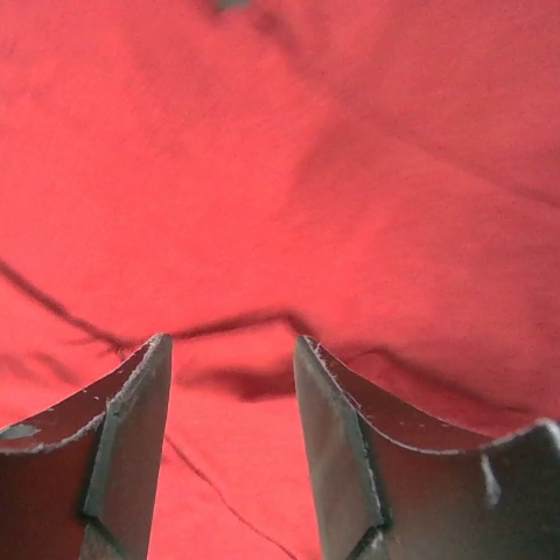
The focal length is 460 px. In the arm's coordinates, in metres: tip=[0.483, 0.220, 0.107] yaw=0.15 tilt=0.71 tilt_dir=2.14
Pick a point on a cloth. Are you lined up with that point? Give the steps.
Cloth: pixel (368, 175)
Where the gripper would land if it went straight down: (293, 282)
Error right in the image ≈ 0.034 m
Error up in the image ≈ 0.053 m
Image right, in the arm's axes = (cos(yaw), sin(yaw)) = (cos(0.15), sin(0.15)) = (0.989, 0.149)
Image up, in the arm's axes = (-sin(yaw), cos(yaw)) = (-0.149, 0.989)
Move = error right * image right + error up * image up = 0.034 * (0.989, 0.149) + 0.053 * (-0.149, 0.989) = (0.026, 0.057) m
Goal = tip + move = (0.483, 0.220) + (0.026, 0.057) = (0.509, 0.277) m
Distance to move = sqrt(0.026^2 + 0.057^2) = 0.063 m
Lined up (within 0.02 m)? 0.063 >= 0.02, so no
